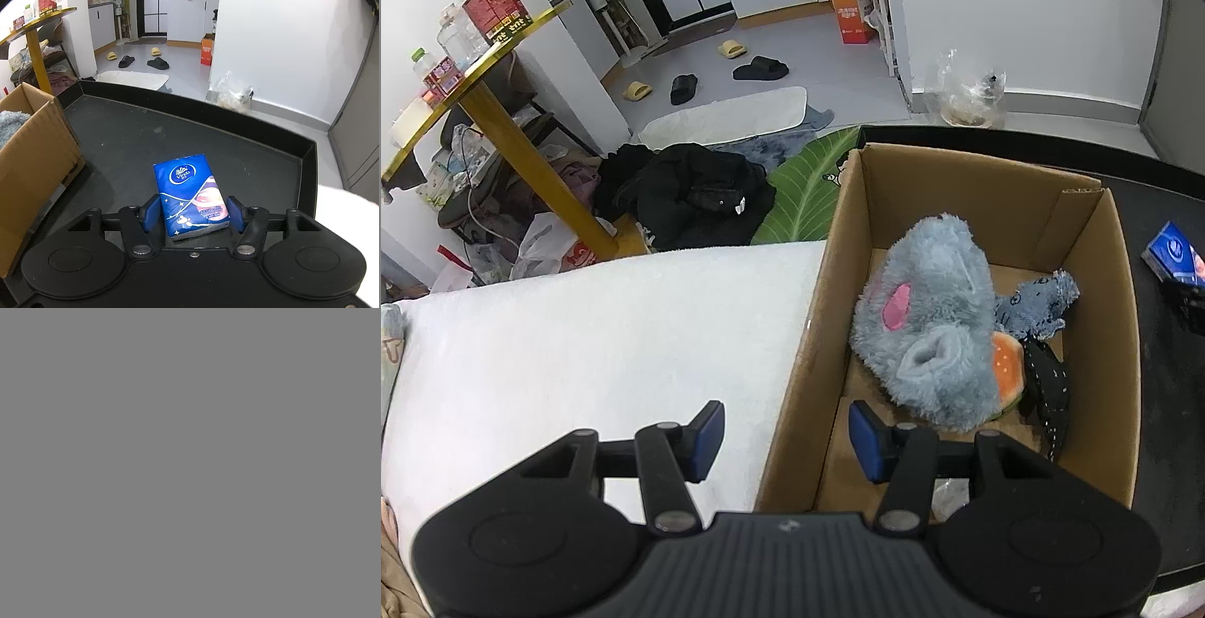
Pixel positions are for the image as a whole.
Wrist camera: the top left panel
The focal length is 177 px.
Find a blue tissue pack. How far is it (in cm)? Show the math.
Location: (189, 194)
Endpoints: (161, 203), (219, 190)
Apparent size = √((219 − 161)² + (203 − 190)²) = 59 px
Actual size ≈ 4.4 cm
Depth = focal length × actual size / apparent size = 177 × 4.4 / 59 = 13.2 cm
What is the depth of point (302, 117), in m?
0.962
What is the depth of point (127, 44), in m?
1.962
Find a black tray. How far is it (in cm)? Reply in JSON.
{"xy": [133, 142], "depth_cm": 20.3}
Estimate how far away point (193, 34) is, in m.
1.717
